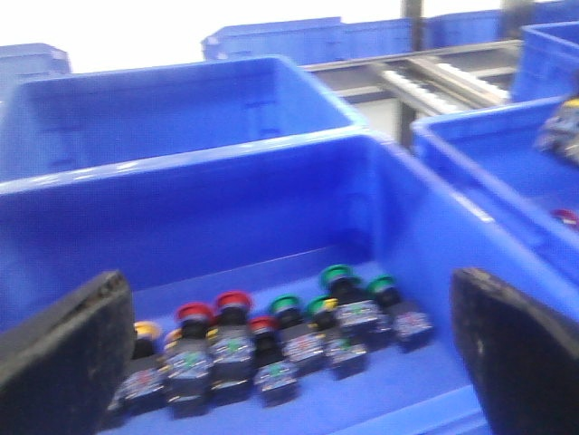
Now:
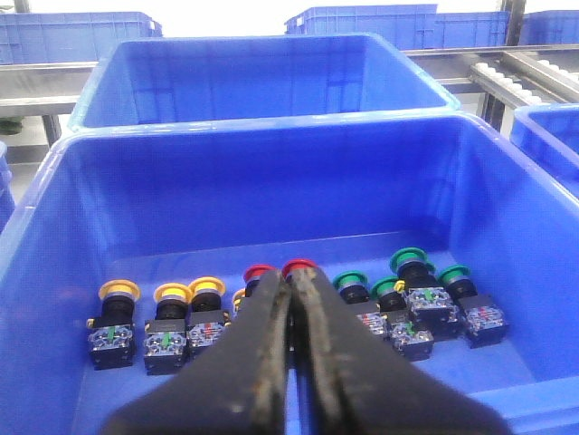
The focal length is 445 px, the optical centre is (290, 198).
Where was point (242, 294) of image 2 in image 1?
[178, 335]
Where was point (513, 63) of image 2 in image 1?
[417, 69]
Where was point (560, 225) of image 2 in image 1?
[463, 230]
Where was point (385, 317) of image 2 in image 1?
[321, 336]
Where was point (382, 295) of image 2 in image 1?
[314, 315]
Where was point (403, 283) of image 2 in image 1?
[331, 301]
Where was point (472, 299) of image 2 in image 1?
[399, 306]
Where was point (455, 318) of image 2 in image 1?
[386, 327]
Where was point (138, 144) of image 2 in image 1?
[45, 197]
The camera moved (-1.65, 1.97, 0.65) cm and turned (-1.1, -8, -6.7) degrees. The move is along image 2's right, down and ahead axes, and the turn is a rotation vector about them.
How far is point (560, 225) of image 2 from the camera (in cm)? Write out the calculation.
Match in image 1: (463, 230)
Lens distortion: small
With the camera's turn undone = (463, 230) rotated by (1.1, 8, 6.7) degrees = (534, 248)
Shift in x = 534 − 560 = -26 px
Pixels from centre = 534 − 290 = 244 px
Depth = (focal length × move right − pixels from centre × move ahead) ÷ shift = (445 × (-1.65) − 244 × 0.65) ÷ (-26) = (-734.25 − 158.6) ÷ (-26) = -892.85 ÷ (-26) = 34.3 cm
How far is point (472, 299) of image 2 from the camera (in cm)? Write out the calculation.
Match in image 1: (399, 306)
Lens distortion: small
With the camera's turn undone = (399, 306) rotated by (1.1, 8, 6.7) degrees = (453, 318)
Shift in x = 453 − 472 = -19 px
Pixels from centre = 453 − 290 = 163 px
Depth = (focal length × move right − pixels from centre × move ahead) ÷ shift = (445 × (-1.65) − 163 × 0.65) ÷ (-19) = (-734.25 − 105.95) ÷ (-19) = -840.2 ÷ (-19) = 44.2 cm
